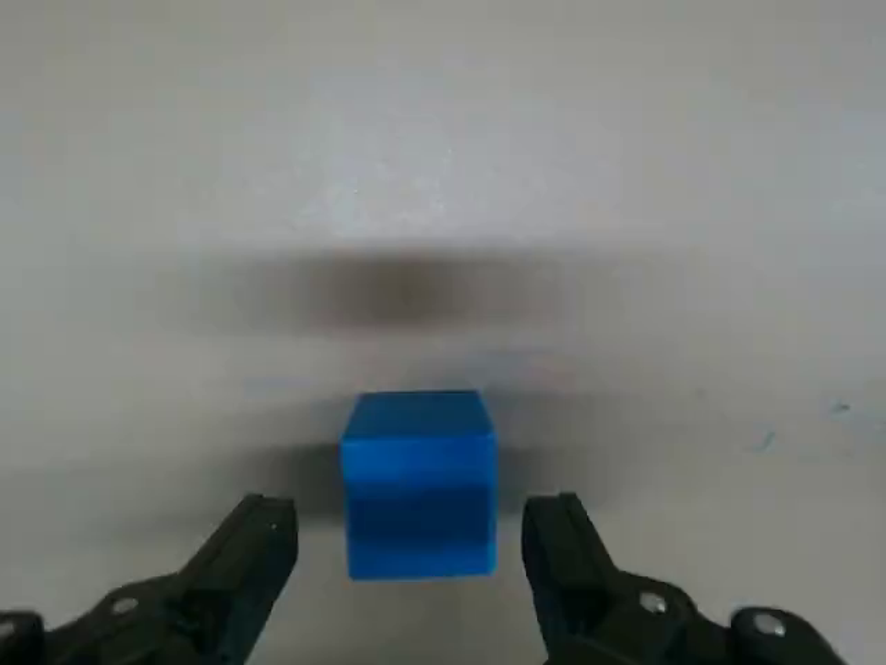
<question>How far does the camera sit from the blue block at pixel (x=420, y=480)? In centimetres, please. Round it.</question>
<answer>approximately 16 cm</answer>
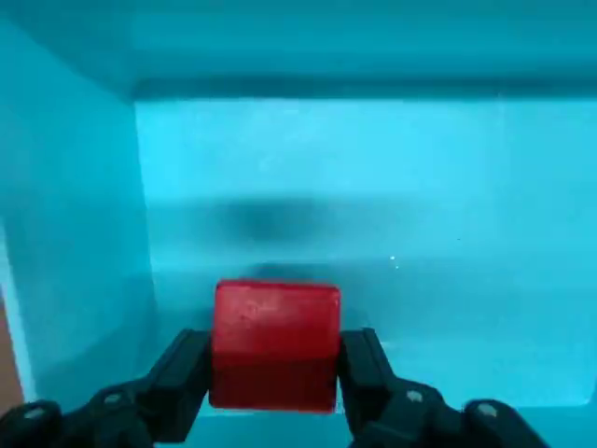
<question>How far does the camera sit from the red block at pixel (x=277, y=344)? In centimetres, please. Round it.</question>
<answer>approximately 12 cm</answer>
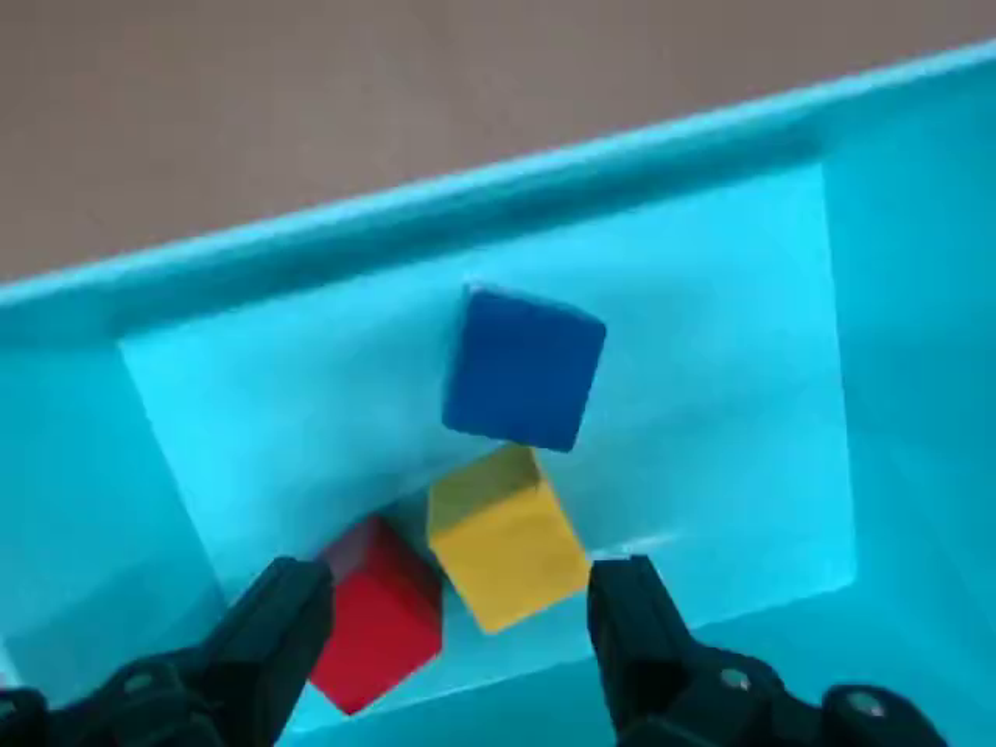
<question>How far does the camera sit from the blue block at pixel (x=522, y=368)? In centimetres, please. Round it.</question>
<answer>approximately 21 cm</answer>
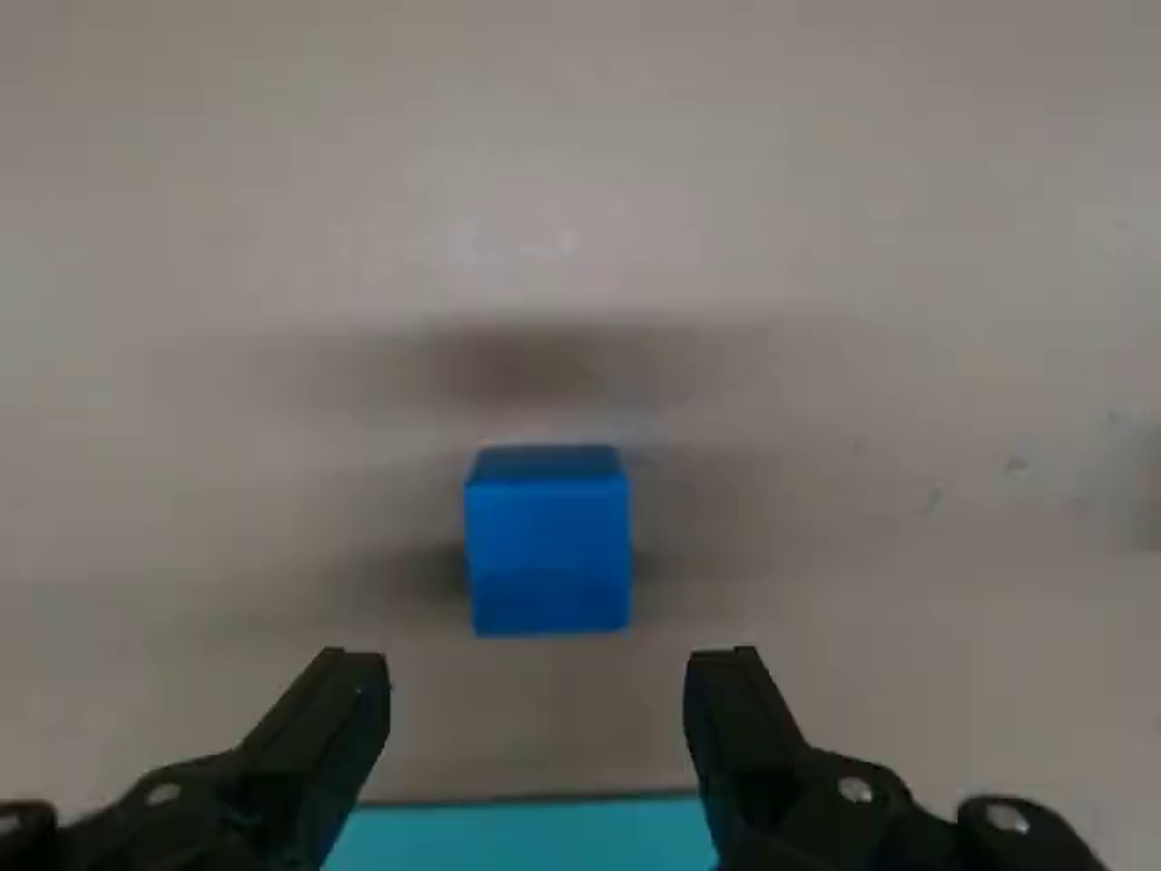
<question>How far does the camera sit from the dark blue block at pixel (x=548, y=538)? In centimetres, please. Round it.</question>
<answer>approximately 21 cm</answer>
